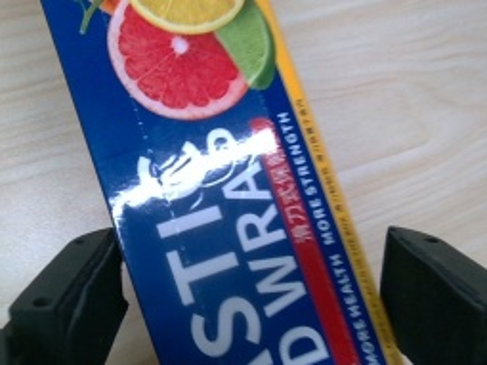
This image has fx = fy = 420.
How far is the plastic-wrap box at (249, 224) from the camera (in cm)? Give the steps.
Actual size: about 4.5 cm
Opposite edges: (126, 267), (340, 194)
Size in the image = sqrt((340 - 126)^2 + (267 - 194)^2) = 226 px
Distance = focal length * actual size / size in the image = 420 * 4.5 / 226 = 8.4 cm
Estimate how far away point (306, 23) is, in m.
0.159
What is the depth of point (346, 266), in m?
0.083
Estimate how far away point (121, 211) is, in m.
0.080
